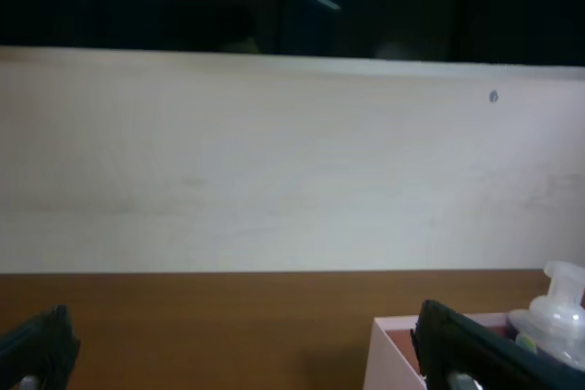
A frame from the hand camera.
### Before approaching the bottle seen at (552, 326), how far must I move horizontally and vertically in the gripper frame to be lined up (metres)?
To center the bottle seen at (552, 326) on the tool axis, the gripper moves 0.278 m right and 0.175 m down.

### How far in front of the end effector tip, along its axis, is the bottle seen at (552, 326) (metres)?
0.164 m ahead.

